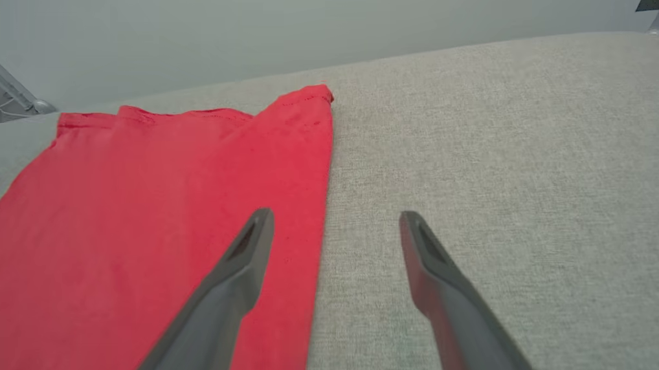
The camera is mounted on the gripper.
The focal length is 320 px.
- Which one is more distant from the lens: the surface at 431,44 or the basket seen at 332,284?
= no basket in view
- distance from camera to the red garment seen at 156,217 in cm? Digits only.
= 24.3
- Tell which is farther away: the gray table seen at 525,165 or the surface at 455,64.
= surface at 455,64
